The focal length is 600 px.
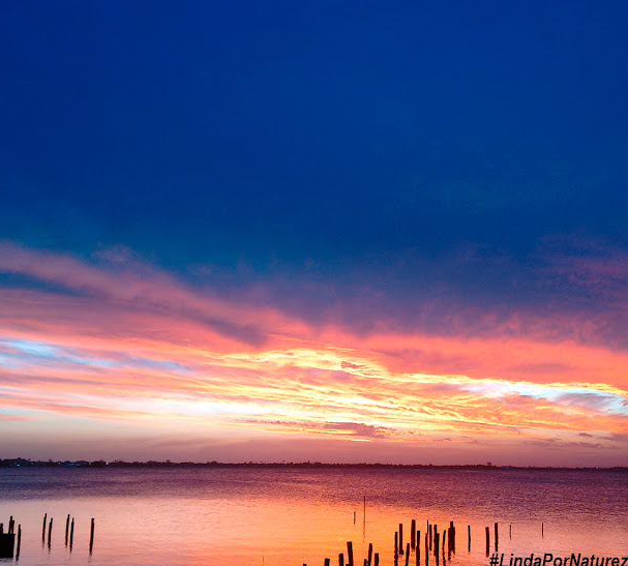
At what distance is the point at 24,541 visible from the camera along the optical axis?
39.9 m

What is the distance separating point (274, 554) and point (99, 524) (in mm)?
21582

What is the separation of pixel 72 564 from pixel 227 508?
129ft

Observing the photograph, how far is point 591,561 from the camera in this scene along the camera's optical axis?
35.9 metres

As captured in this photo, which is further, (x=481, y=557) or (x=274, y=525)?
(x=274, y=525)

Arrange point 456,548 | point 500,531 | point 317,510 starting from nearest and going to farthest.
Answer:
point 456,548, point 500,531, point 317,510

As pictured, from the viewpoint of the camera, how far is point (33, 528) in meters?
47.1

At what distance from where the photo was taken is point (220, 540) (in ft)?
141

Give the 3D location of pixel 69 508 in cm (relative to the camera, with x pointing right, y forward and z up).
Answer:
(-2709, 6644, -2512)

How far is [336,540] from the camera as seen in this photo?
4329 centimetres

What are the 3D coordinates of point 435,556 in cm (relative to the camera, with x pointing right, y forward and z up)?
(726, 3564, -1641)

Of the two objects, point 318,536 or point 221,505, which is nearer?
point 318,536

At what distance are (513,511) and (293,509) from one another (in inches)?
1064

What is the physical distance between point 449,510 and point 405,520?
16.2 m

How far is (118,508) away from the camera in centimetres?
6670

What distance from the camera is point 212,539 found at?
43.3 metres

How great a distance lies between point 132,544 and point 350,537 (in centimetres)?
1581

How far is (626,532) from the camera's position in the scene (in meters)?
52.8

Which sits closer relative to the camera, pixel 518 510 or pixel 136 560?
pixel 136 560

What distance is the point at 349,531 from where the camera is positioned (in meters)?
48.7

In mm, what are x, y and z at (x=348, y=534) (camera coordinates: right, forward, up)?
(2690, 46812, -19814)

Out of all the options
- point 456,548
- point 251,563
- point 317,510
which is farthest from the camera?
point 317,510

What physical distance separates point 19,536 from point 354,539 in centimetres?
2256
